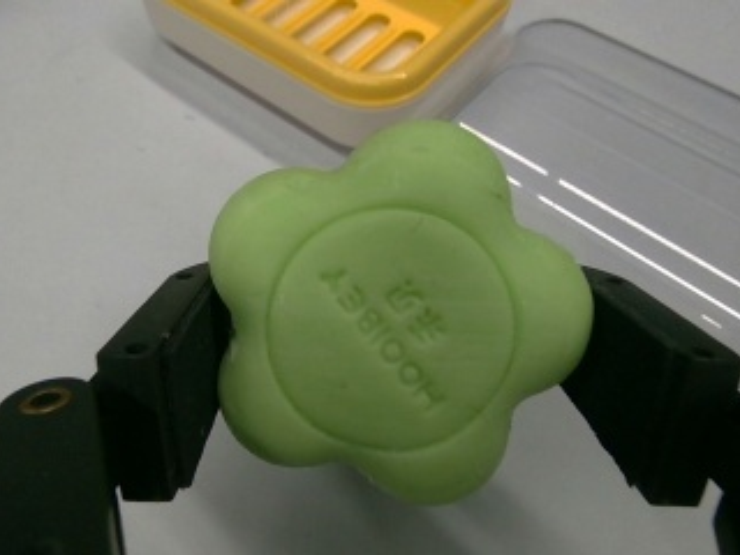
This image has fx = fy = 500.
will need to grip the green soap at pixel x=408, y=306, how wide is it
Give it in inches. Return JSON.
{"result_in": 2.1}

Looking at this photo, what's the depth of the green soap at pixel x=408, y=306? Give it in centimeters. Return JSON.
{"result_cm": 7.3}

